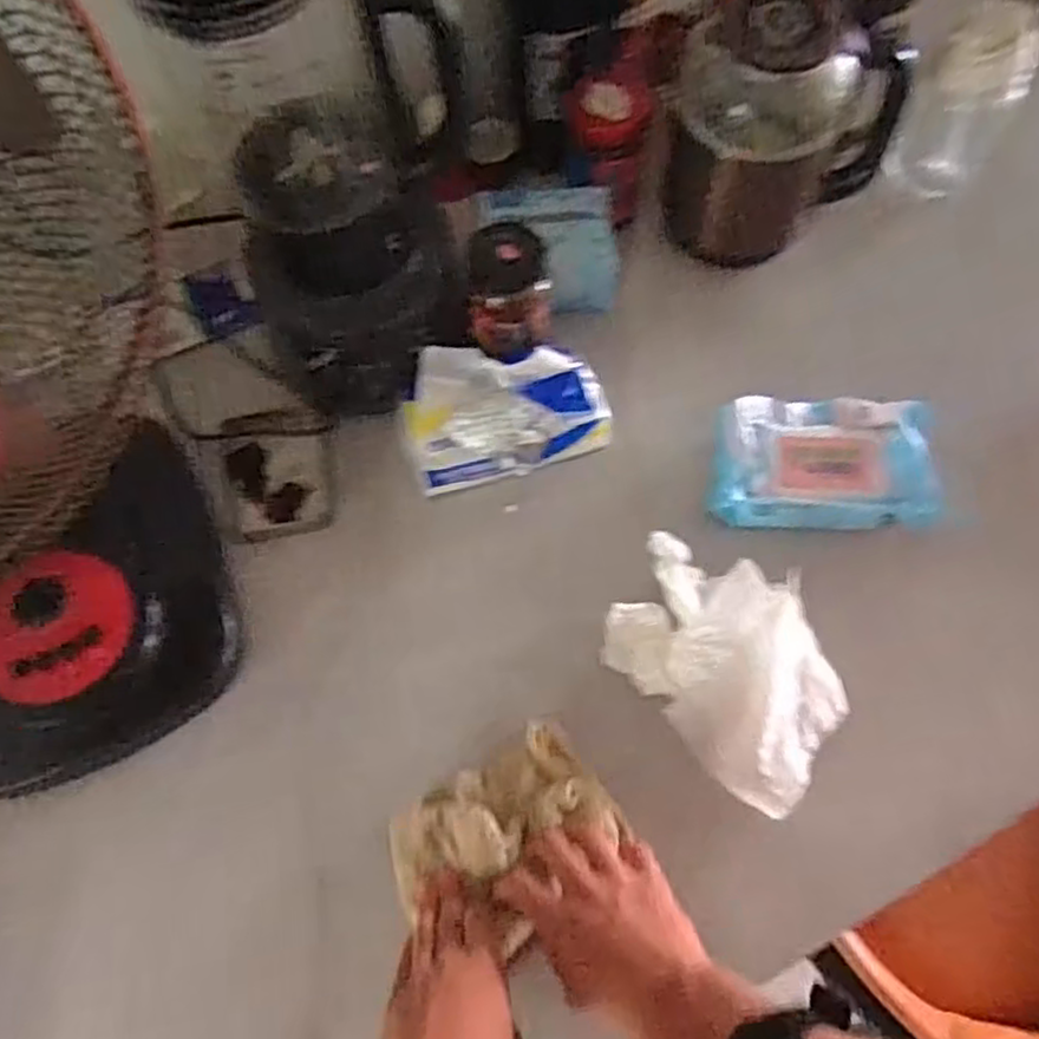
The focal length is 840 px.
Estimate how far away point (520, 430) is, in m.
0.660
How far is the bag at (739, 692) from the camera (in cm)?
62.7
